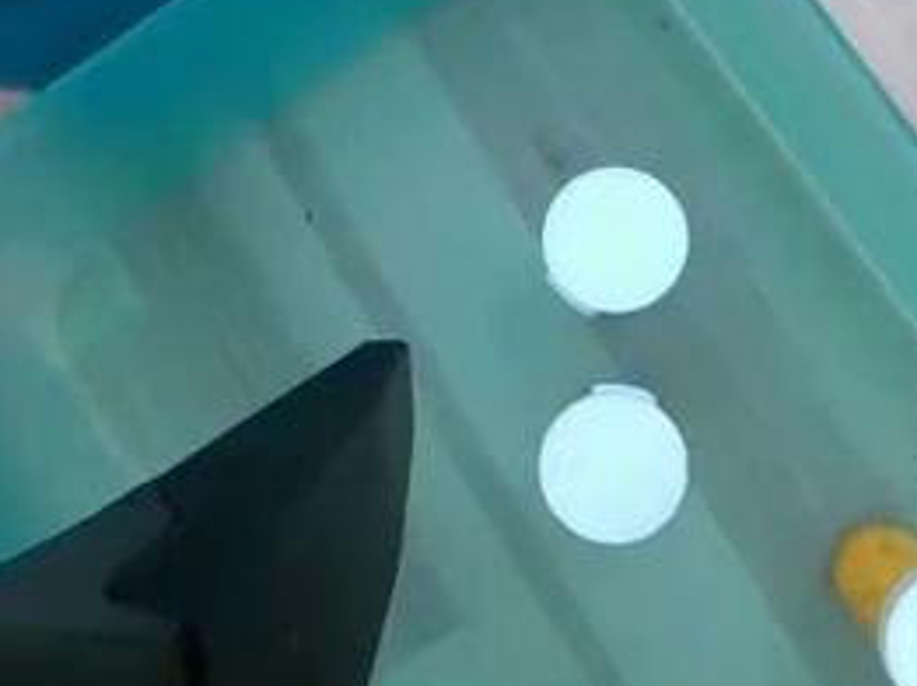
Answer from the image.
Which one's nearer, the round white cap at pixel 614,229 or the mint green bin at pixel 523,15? The round white cap sits closer.
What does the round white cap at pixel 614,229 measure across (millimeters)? Maybe 25mm.
